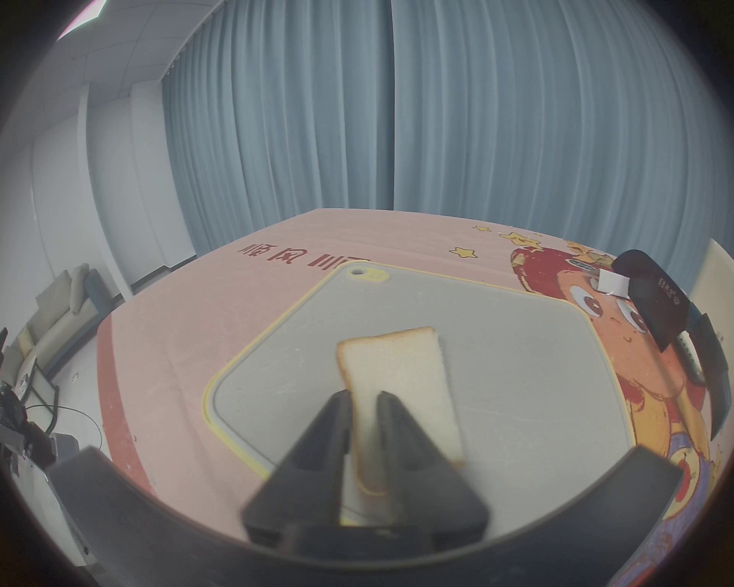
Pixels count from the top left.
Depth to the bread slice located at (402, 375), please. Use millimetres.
I'd say 97 mm.

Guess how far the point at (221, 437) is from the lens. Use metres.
I'd say 0.074 m.

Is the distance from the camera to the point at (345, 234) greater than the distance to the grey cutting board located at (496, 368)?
Yes

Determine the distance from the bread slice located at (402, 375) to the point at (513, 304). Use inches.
Approximately 5.0 in.

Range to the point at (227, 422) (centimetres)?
8.0 cm, roughly.

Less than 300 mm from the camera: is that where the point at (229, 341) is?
Yes

